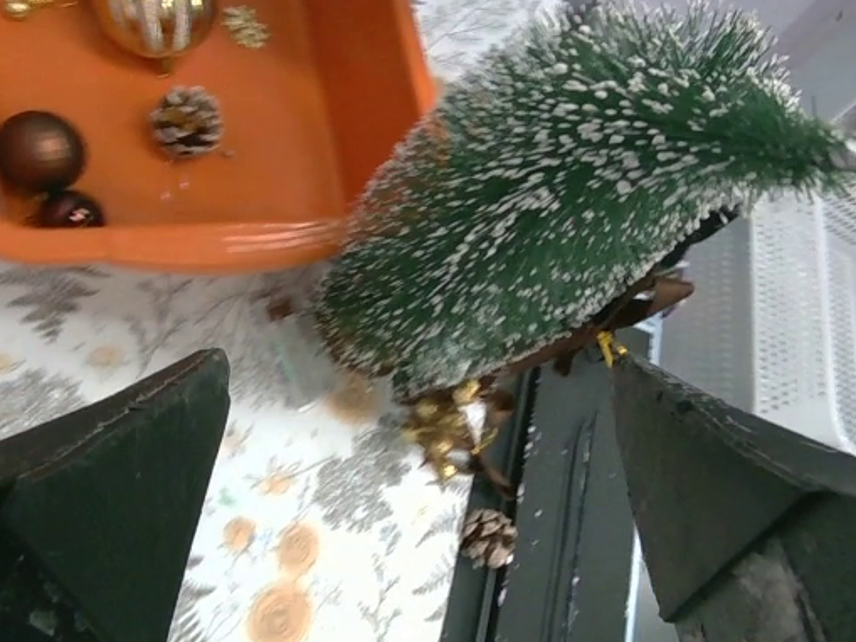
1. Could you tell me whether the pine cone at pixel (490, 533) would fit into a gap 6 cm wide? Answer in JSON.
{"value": true}
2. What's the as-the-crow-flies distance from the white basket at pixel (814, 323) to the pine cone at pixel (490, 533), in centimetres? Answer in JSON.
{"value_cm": 36.3}
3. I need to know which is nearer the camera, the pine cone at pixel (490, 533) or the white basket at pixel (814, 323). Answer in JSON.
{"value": "pine cone"}
